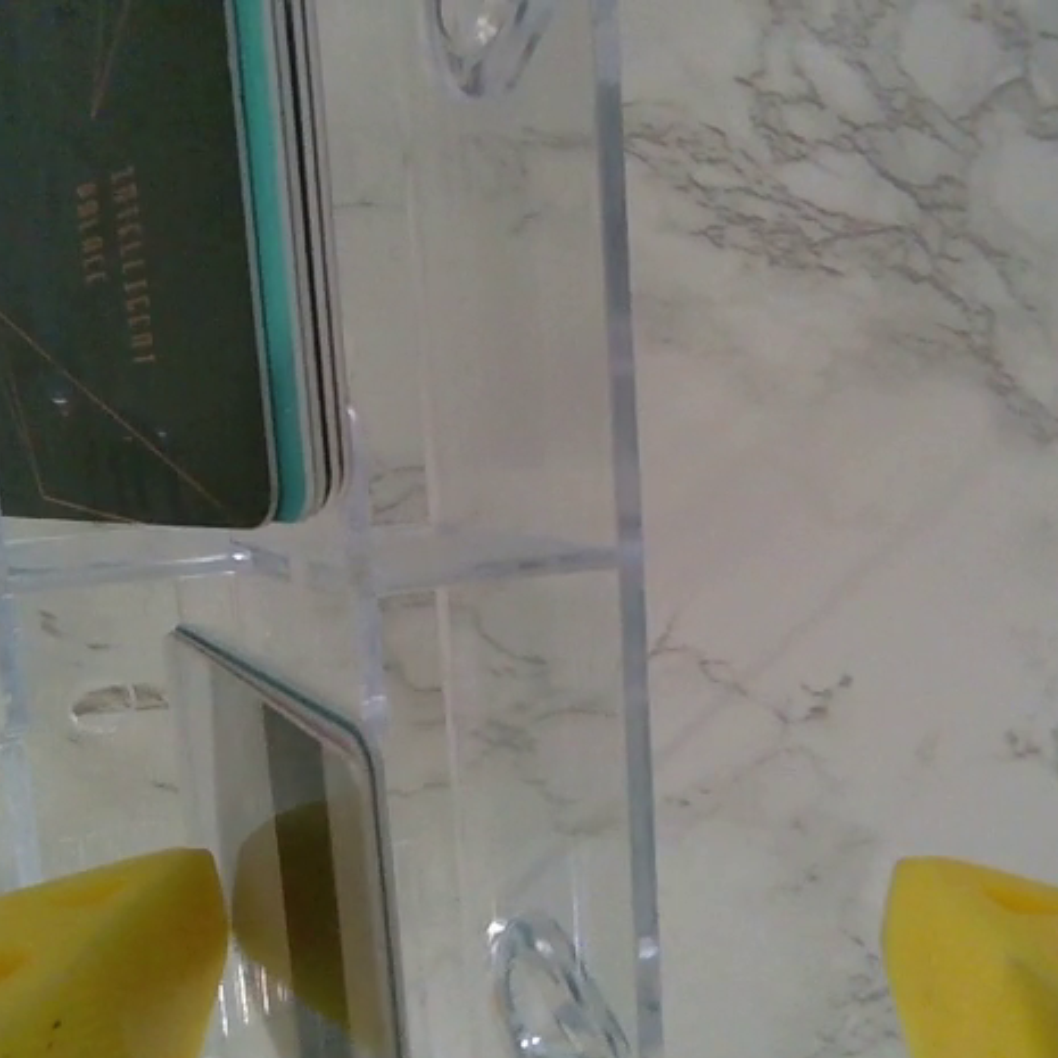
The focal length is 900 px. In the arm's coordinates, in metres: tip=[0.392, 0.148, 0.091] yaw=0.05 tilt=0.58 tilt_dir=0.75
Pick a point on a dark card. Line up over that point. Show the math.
Dark card: pixel (108, 253)
Where the gripper would land: (381, 739)
Gap right in the image ≈ -0.041 m
Gap up in the image ≈ 0.061 m
Image right, in the arm's axes = (cos(yaw), sin(yaw)) = (cos(0.05), sin(0.05)) = (0.999, 0.050)
Image up, in the arm's axes = (-sin(yaw), cos(yaw)) = (-0.050, 0.999)
Move = gap right × image right + gap up × image up = -0.041 × (0.999, 0.050) + 0.061 × (-0.050, 0.999) = (-0.044, 0.059) m
New position = tip + move = (0.392, 0.148) + (-0.044, 0.059) = (0.348, 0.207) m
Length of the move = √((-0.044)² + 0.059²) = 0.074 m
Lined up before moving (within 0.02 m)? 0.074 ≥ 0.02, so no
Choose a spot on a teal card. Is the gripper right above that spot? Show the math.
Teal card: pixel (276, 253)
Where the gripper would land: (381, 739)
Gap right in the image ≈ -0.031 m
Gap up in the image ≈ 0.058 m
Image right, in the arm's axes = (cos(yaw), sin(yaw)) = (cos(0.05), sin(0.05)) = (0.999, 0.050)
Image up, in the arm's axes = (-sin(yaw), cos(yaw)) = (-0.050, 0.999)
Move = gap right × image right + gap up × image up = -0.031 × (0.999, 0.050) + 0.058 × (-0.050, 0.999) = (-0.034, 0.056) m
New position = tip + move = (0.392, 0.148) + (-0.034, 0.056) = (0.358, 0.204) m
Length of the move = √((-0.034)² + 0.056²) = 0.066 m
Lined up (within 0.02 m)? 0.066 ≥ 0.02, so no
